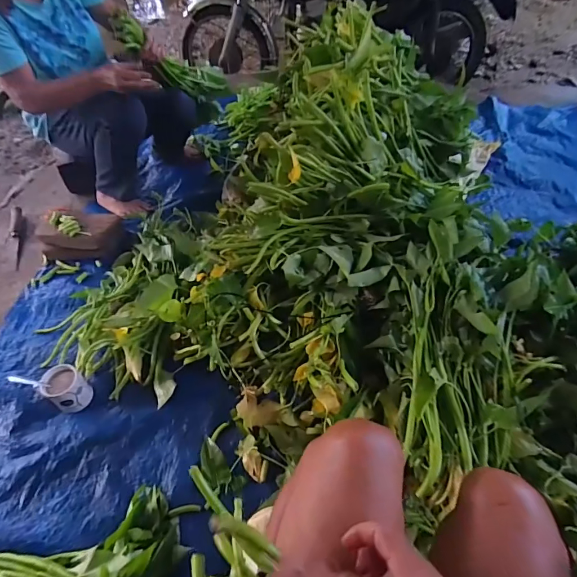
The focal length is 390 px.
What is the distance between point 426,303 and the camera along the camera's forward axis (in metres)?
0.816

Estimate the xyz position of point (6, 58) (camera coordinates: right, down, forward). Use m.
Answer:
(-0.794, -0.646, 1.086)

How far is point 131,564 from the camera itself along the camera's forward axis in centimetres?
61.6

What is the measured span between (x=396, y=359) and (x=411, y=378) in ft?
0.232

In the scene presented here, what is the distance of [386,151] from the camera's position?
1.020 m

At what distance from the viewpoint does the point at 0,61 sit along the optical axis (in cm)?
108.5

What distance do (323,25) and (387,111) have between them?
0.376 meters

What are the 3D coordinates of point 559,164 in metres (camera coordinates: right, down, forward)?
(1.071, -0.488, 1.524)

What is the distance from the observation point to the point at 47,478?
0.850 meters

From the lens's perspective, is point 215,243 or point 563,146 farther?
point 563,146

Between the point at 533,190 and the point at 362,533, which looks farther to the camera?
the point at 533,190

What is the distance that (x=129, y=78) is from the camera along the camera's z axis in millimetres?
1038

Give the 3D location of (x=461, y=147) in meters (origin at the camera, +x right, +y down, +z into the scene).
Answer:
(0.515, -0.420, 1.147)

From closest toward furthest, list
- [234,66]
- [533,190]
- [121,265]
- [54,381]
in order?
[54,381] → [121,265] → [533,190] → [234,66]

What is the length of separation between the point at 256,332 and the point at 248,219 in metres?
0.341

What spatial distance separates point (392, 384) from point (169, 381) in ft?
1.759

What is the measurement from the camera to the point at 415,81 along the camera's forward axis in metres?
1.134

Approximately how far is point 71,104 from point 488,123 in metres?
1.686

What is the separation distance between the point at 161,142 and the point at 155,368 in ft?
3.354

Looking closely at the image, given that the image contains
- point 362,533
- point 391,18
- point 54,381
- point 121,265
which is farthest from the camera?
point 391,18

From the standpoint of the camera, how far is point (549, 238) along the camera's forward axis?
1158mm

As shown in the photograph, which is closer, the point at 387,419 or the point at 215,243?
the point at 387,419

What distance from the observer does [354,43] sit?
3.410ft
